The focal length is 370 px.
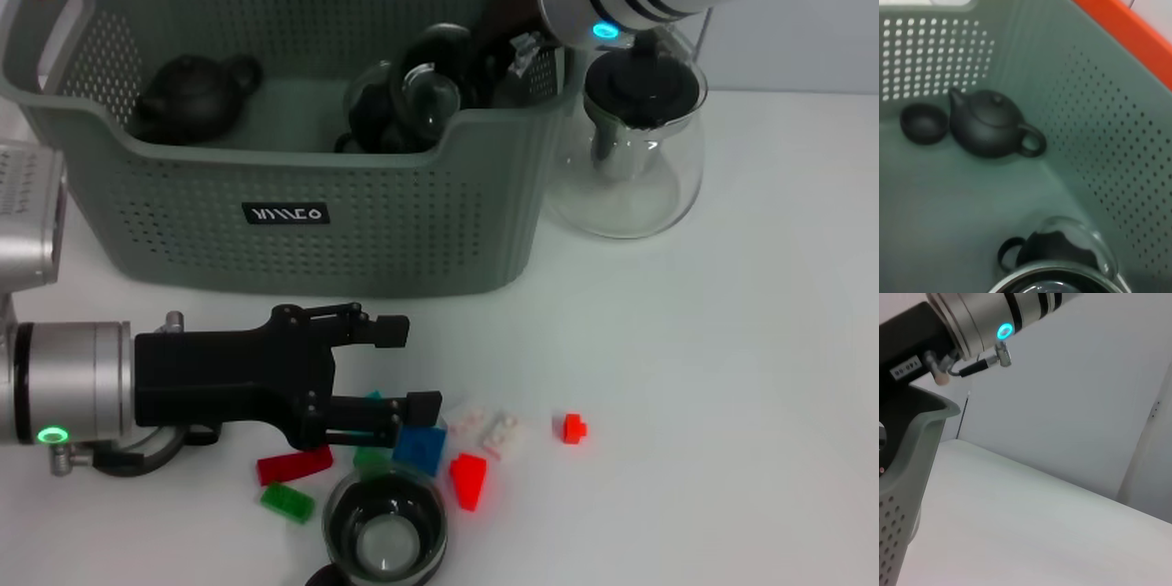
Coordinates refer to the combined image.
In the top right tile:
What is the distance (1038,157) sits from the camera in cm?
41.4

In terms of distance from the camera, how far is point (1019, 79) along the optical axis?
39.4 cm

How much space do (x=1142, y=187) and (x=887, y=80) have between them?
0.245 m

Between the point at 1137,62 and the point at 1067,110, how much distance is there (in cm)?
9.2

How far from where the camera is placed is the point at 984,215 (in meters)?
0.353

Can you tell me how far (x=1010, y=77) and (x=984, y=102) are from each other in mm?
39

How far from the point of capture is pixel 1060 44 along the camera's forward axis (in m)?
0.344

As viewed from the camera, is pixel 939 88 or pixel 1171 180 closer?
pixel 1171 180

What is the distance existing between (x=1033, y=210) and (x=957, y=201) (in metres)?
0.075

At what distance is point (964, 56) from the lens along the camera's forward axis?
360 millimetres

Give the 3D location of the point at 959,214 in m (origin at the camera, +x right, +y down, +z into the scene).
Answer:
(-0.061, 0.063, 0.345)

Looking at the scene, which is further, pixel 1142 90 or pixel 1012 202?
pixel 1012 202

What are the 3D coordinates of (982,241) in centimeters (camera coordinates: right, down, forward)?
(-3.9, 8.5, 33.4)

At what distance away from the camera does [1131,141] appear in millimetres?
306

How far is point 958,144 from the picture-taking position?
1.295 ft

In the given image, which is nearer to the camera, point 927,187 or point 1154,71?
point 1154,71

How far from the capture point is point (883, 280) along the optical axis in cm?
28.7
